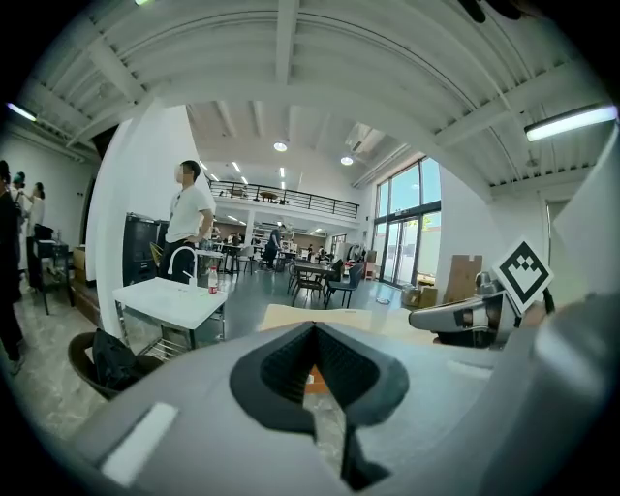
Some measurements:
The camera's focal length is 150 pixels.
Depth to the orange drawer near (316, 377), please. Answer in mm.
429 mm
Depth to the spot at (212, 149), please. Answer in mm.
5163 mm
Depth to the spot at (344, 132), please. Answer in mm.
4611 mm
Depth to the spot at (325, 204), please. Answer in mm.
6190 mm
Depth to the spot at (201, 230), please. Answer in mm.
1088 mm
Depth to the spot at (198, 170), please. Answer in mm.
1064 mm
